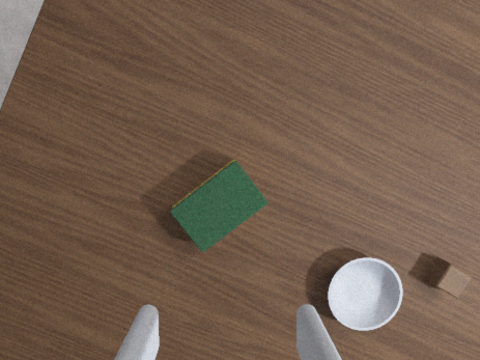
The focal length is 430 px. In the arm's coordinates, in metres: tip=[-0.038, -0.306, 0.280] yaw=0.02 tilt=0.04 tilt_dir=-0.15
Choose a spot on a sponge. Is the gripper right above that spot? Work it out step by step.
Sponge: at (218, 205)
Going straight down, the gripper lands at: (216, 204)
Gap right in the picture ≈ 0.002 m
Gap up in the picture ≈ -0.001 m
Picture right, in the arm's axes = (cos(yaw), sin(yaw)) = (cos(0.02), sin(0.02)) = (1.000, 0.020)
Picture up, in the arm's axes = (-sin(yaw), cos(yaw)) = (-0.020, 1.000)
Move = gap right · picture right + gap up · picture up = 0.002 · (1.000, 0.020) + (-0.001) · (-0.020, 1.000) = (0.002, -0.001) m
Target = tip + move = (-0.038, -0.306) + (0.002, -0.001) = (-0.036, -0.307) m
Length of the move = √(0.002² + (-0.001)²) = 0.002 m
Lined up (within 0.02 m)? 0.002 < 0.02, so yes
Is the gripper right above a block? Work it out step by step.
Block: at (448, 277)
Going straight down, the gripper lands at: (216, 204)
Gap right in the picture ≈ 0.248 m
Gap up in the picture ≈ -0.082 m
Picture right, in the arm's axes = (cos(yaw), sin(yaw)) = (cos(0.02), sin(0.02)) = (1.000, 0.020)
Picture up, in the arm's axes = (-sin(yaw), cos(yaw)) = (-0.020, 1.000)
Move = gap right · picture right + gap up · picture up = 0.248 · (1.000, 0.020) + (-0.082) · (-0.020, 1.000) = (0.250, -0.077) m
Target = tip + move = (-0.038, -0.306) + (0.250, -0.077) = (0.212, -0.383) m
Length of the move = √(0.250² + (-0.077)²) = 0.262 m
Lined up (within 0.02 m)? 0.262 ≥ 0.02, so no
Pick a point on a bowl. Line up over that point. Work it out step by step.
Bowl: at (365, 294)
Going straight down, the gripper lands at: (216, 204)
Gap right in the picture ≈ 0.169 m
Gap up in the picture ≈ -0.108 m
Picture right, in the arm's axes = (cos(yaw), sin(yaw)) = (cos(0.02), sin(0.02)) = (1.000, 0.020)
Picture up, in the arm's axes = (-sin(yaw), cos(yaw)) = (-0.020, 1.000)
Move = gap right · picture right + gap up · picture up = 0.169 · (1.000, 0.020) + (-0.108) · (-0.020, 1.000) = (0.171, -0.105) m
Target = tip + move = (-0.038, -0.306) + (0.171, -0.105) = (0.133, -0.411) m
Length of the move = √(0.171² + (-0.105)²) = 0.201 m
Lined up before moving (within 0.02 m)? 0.201 ≥ 0.02, so no
